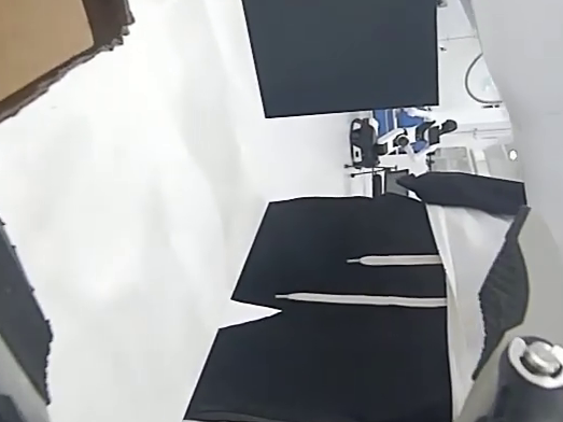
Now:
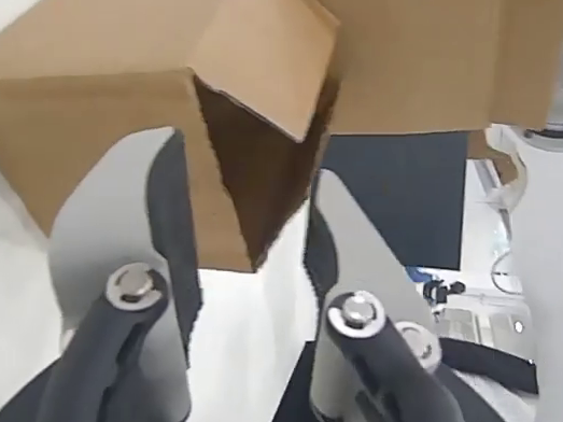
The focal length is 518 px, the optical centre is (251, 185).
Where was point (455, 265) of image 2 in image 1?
[436, 96]
